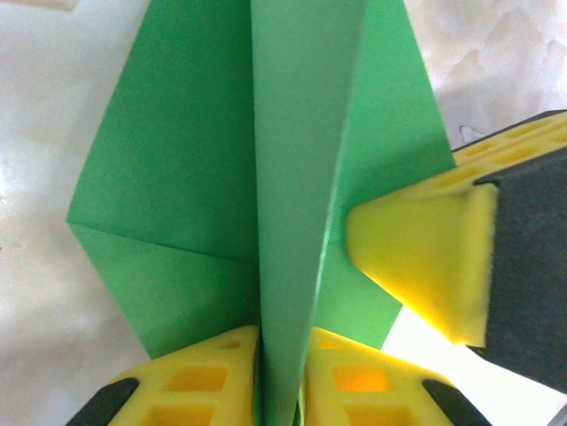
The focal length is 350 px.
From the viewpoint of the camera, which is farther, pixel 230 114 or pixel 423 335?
pixel 423 335

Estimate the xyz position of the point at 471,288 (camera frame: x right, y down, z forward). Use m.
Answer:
(0.037, 0.014, 0.065)

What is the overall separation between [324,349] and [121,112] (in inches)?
2.67

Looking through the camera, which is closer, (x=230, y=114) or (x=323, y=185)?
(x=323, y=185)

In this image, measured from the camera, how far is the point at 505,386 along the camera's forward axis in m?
0.195

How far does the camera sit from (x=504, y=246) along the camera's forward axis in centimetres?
6.2

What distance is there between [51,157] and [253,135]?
0.043 metres

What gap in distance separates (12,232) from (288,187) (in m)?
0.058

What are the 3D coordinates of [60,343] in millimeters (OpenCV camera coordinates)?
(-49, 29, 78)

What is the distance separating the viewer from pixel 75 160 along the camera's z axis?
73 millimetres

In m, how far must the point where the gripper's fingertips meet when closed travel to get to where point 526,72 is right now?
0.156

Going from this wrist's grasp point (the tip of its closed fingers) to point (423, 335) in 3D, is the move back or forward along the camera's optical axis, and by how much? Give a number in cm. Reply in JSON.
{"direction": "forward", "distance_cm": 5.4}

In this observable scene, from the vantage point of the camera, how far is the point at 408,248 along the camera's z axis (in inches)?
3.00

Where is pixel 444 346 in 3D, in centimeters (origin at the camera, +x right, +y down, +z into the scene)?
(7.6, 5.9, 15.7)

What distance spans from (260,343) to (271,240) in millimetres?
36

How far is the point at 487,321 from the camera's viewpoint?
0.066m

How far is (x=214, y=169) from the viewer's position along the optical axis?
0.082 m

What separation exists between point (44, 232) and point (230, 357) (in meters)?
0.047

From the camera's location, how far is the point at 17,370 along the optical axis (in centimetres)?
7.5

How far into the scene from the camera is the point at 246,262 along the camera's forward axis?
89 millimetres

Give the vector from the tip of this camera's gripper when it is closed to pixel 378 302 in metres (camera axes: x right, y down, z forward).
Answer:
(0.029, -0.009, 0.010)

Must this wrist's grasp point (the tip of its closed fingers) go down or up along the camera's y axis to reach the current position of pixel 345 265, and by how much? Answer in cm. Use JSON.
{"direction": "up", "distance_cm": 2.0}

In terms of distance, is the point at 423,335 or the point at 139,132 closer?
the point at 139,132

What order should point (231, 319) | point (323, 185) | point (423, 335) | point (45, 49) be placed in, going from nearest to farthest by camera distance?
1. point (323, 185)
2. point (45, 49)
3. point (231, 319)
4. point (423, 335)

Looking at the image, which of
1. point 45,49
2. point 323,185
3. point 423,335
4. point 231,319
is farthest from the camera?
point 423,335

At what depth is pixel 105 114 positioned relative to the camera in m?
0.074

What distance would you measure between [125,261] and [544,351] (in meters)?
0.087
